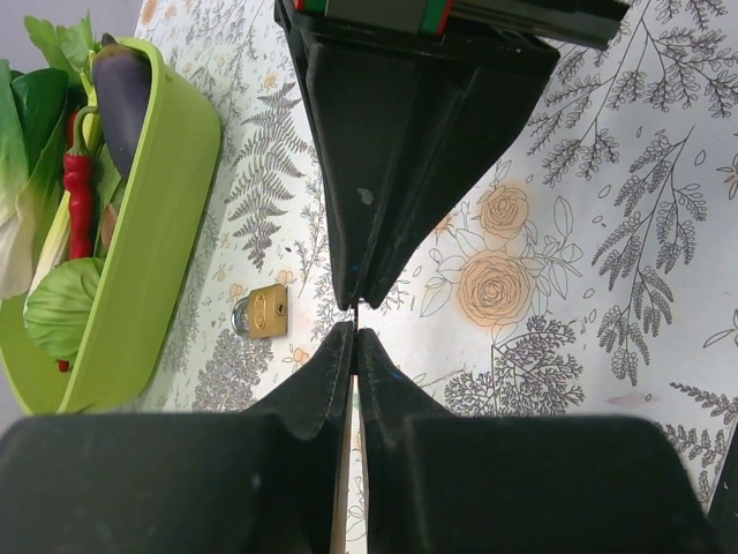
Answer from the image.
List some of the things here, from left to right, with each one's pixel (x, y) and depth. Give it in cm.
- green bok choy: [32, 105], 42.9 cm
- green cabbage: [57, 315], 37.7 cm
- red chili pepper: [78, 163], 41.7 cm
- purple eggplant: [121, 76], 37.6 cm
- green plastic bin: [164, 203], 37.5 cm
- brass padlock: [264, 313], 32.7 cm

